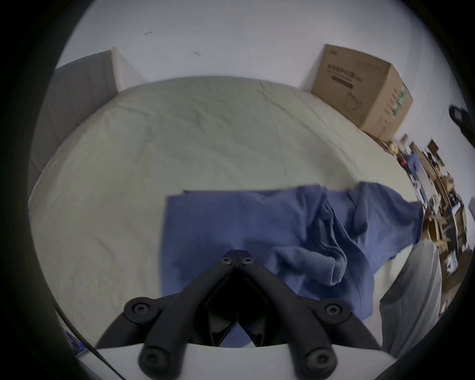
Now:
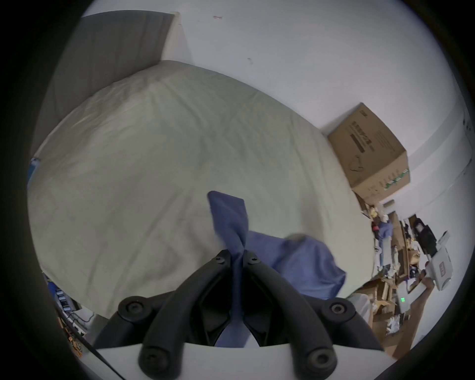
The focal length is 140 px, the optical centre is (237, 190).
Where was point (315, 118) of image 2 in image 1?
[289, 80]
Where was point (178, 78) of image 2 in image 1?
[131, 96]
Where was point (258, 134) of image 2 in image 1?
[219, 101]
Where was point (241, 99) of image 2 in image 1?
[197, 86]
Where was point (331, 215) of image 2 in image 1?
[350, 154]
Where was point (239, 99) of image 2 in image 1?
[194, 86]
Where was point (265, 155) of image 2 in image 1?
[231, 114]
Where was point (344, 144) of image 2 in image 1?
[329, 89]
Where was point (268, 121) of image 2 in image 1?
[232, 91]
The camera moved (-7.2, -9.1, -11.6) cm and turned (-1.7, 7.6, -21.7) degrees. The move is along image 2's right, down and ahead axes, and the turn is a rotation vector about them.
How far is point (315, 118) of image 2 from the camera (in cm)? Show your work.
In image 1: (289, 80)
Lens distortion: too large to triangulate
Estimated depth ≈ 97.4 cm
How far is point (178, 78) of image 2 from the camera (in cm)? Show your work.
In image 1: (131, 96)
Lens distortion: too large to triangulate
Estimated depth ≈ 48.1 cm
